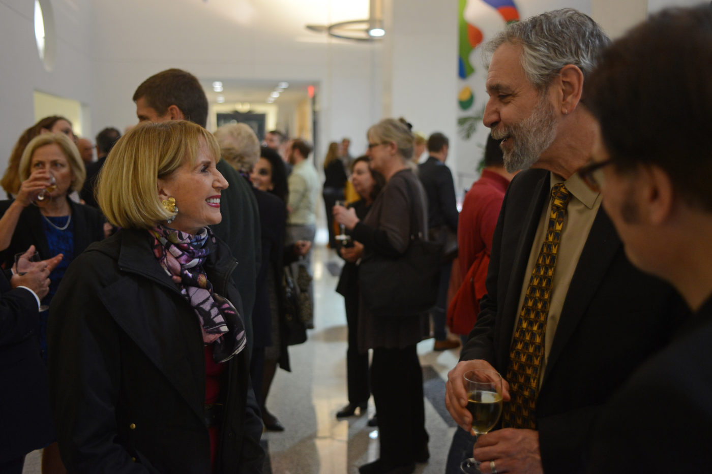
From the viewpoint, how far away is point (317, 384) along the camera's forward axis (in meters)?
4.27

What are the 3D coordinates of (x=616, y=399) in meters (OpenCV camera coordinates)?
(0.28, 0.18, 0.61)

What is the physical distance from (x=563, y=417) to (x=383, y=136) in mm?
2266

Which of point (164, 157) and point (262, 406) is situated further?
point (262, 406)

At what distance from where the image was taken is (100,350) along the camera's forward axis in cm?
133

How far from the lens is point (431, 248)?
9.57ft

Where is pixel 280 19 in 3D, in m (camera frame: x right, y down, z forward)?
(-1.67, -4.81, 12.28)

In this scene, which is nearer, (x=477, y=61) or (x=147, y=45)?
(x=477, y=61)

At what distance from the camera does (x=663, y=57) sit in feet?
1.96

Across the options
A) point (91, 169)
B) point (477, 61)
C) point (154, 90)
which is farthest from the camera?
point (477, 61)

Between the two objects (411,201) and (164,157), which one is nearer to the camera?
(164,157)

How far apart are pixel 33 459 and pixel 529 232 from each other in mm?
3103

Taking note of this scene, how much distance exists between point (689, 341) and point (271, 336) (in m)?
2.84

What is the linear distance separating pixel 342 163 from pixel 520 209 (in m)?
8.49

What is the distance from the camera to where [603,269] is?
1151 mm

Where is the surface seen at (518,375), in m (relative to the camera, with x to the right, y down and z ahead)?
(0.40, 0.34, 1.37)

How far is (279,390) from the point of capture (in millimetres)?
4137

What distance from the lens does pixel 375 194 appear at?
3594mm

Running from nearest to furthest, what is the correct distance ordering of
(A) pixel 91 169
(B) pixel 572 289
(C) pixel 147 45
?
(B) pixel 572 289 → (A) pixel 91 169 → (C) pixel 147 45

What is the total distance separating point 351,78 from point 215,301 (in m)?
12.3

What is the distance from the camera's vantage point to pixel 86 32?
10578mm

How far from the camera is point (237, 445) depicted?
5.28ft

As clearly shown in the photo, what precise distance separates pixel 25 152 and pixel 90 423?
76.0 inches
